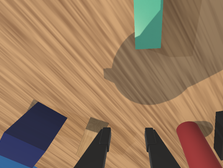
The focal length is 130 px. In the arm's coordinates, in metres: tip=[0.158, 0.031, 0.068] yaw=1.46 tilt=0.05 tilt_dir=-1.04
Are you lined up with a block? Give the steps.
Block: pixel (90, 134)
Where the gripper would land: (130, 88)
Error right in the image ~ -0.055 m
Error up in the image ~ -0.064 m
Image right, in the arm's axes = (cos(yaw), sin(yaw)) = (cos(1.46), sin(1.46)) = (0.111, 0.994)
Image up, in the arm's axes = (-sin(yaw), cos(yaw)) = (-0.994, 0.111)
Move = error right * image right + error up * image up = -0.055 * (0.111, 0.994) + (-0.064) * (-0.994, 0.111) = (0.058, -0.062) m
New position = tip + move = (0.158, 0.031) + (0.058, -0.062) = (0.216, -0.031) m
Length of the move = sqrt(0.058**2 + (-0.062)**2) = 0.085 m
Lined up (within 0.02 m)? 0.085 >= 0.02, so no
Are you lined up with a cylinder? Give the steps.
Cylinder: pixel (200, 156)
Where the gripper would land: (130, 88)
Error right in the image ~ 0.085 m
Error up in the image ~ -0.057 m
Image right, in the arm's axes = (cos(yaw), sin(yaw)) = (cos(1.46), sin(1.46)) = (0.111, 0.994)
Image up, in the arm's axes = (-sin(yaw), cos(yaw)) = (-0.994, 0.111)
Move = error right * image right + error up * image up = 0.085 * (0.111, 0.994) + (-0.057) * (-0.994, 0.111) = (0.066, 0.078) m
New position = tip + move = (0.158, 0.031) + (0.066, 0.078) = (0.224, 0.109) m
Length of the move = sqrt(0.066**2 + 0.078**2) = 0.102 m
Lined up (within 0.02 m)? 0.102 >= 0.02, so no
